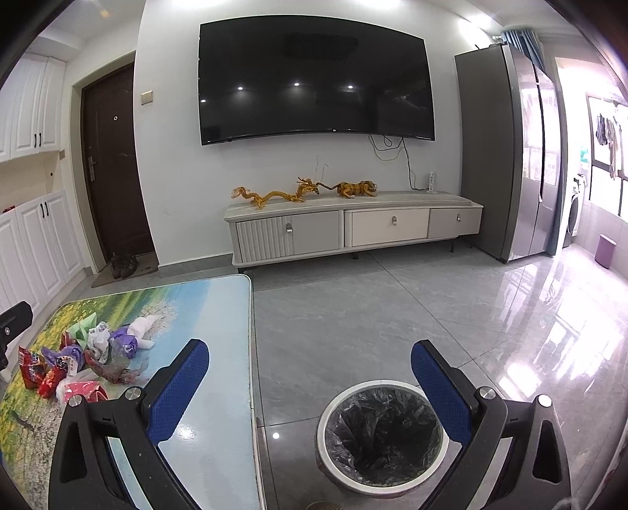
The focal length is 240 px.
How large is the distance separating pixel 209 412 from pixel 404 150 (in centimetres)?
180.0

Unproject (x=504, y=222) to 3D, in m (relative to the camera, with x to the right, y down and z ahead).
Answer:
(1.430, -0.377, 1.322)

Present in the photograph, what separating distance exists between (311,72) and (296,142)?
478 millimetres

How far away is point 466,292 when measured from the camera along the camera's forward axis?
1158 mm

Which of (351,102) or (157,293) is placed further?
(351,102)

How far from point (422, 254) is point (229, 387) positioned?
166.5cm

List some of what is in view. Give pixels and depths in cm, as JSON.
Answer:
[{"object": "lined bin", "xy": [381, 436], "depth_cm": 40.3}]

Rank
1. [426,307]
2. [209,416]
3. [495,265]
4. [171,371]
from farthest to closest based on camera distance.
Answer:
[495,265] → [426,307] → [209,416] → [171,371]

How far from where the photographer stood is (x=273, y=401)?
692mm

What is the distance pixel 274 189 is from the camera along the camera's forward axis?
1429mm

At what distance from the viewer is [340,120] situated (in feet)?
4.09

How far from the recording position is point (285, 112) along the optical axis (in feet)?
3.81

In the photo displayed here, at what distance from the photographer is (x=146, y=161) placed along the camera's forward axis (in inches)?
45.42

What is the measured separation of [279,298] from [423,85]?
1752mm

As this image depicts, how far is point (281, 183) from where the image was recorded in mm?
1418

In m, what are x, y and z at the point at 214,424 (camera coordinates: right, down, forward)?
(-0.099, 0.157, 0.202)

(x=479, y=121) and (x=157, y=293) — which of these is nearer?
(x=157, y=293)

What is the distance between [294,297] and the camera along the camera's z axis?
1.23m
